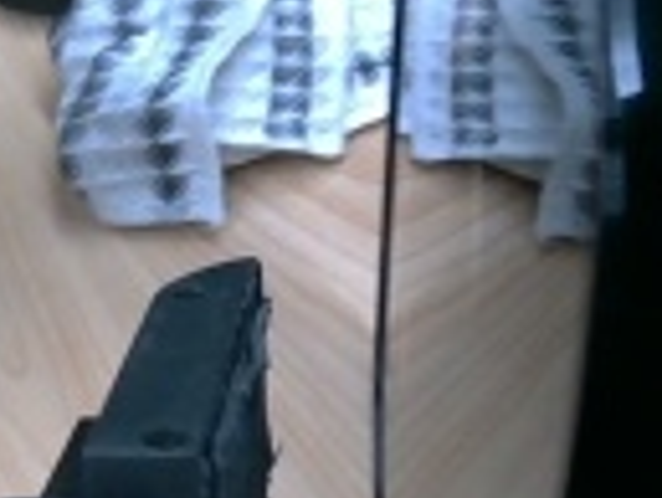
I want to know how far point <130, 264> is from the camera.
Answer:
34.9 centimeters.
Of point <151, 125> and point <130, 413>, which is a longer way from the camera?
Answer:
Point <151, 125>.
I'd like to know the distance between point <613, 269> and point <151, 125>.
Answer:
29.8 centimeters.
